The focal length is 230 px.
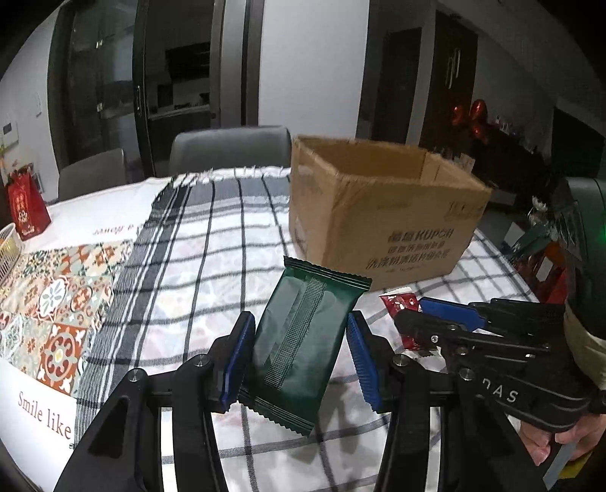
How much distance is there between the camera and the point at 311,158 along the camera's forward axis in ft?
0.69

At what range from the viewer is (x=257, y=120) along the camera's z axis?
1.16 meters

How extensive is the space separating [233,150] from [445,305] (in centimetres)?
65.2

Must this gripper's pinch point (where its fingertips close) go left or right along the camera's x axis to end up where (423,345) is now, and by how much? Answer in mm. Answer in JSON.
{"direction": "right", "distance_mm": 86}

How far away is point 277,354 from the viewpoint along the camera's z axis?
0.368 ft

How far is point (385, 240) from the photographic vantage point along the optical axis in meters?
0.22

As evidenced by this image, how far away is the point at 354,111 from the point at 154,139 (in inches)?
114.58

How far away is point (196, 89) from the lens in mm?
2528

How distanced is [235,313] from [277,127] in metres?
0.59

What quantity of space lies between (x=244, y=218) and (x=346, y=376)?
30.8cm

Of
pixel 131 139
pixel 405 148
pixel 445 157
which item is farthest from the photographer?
pixel 445 157

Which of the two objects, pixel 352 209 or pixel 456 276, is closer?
pixel 352 209

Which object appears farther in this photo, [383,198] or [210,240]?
[210,240]

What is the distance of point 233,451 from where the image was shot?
5.45 inches

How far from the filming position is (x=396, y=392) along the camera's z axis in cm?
6.5

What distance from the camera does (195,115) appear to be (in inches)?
99.42

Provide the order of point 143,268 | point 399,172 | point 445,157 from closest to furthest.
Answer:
point 143,268 < point 399,172 < point 445,157

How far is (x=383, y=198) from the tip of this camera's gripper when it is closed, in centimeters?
12.5

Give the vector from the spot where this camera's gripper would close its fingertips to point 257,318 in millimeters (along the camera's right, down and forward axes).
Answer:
(-47, 33, 117)

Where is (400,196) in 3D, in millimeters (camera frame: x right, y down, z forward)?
(89, -54, 190)

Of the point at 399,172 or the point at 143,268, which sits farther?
the point at 399,172

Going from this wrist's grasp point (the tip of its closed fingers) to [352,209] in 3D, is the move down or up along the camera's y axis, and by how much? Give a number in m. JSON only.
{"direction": "up", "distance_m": 0.074}

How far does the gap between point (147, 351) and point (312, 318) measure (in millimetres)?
201

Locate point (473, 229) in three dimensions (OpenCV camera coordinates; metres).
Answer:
(0.239, -0.039, 0.255)

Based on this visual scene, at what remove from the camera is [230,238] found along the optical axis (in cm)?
35.5

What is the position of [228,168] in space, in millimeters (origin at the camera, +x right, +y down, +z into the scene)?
(-199, -245, 589)

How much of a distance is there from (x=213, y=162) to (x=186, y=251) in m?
0.39
